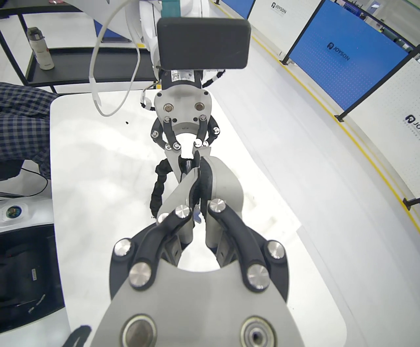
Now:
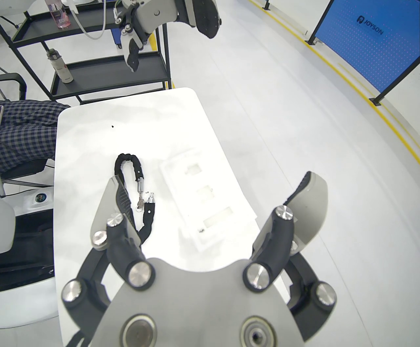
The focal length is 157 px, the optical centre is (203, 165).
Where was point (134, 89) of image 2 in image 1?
[118, 85]
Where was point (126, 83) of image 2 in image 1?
[121, 77]
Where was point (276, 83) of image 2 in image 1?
[259, 95]
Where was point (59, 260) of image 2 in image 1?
[73, 301]
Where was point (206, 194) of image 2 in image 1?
[246, 201]
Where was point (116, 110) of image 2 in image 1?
[128, 104]
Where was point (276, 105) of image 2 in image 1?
[261, 116]
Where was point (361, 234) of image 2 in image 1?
[341, 233]
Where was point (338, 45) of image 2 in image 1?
[308, 67]
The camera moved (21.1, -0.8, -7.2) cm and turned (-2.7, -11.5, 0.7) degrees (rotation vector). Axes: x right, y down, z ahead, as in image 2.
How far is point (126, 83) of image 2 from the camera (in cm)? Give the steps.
In image 1: (121, 77)
Lens distortion: small
Without the rotation = (121, 77) rotated by (2.7, 11.5, -0.7) degrees = (155, 75)
Shift in x = 155 - 126 = 29 px
Pixels from centre = 155 - 203 = -48 px
Depth = (focal length × move right - pixels from centre × move ahead) / shift = (157 × 21.1 - (-48) × (-7.2)) / 29 = (3312.7 - 345.6) / 29 = 2967.1 / 29 = 102.3 cm
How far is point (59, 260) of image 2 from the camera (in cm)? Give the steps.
In image 1: (73, 301)
Lens distortion: too large to triangulate
Estimated depth ≈ 40.8 cm
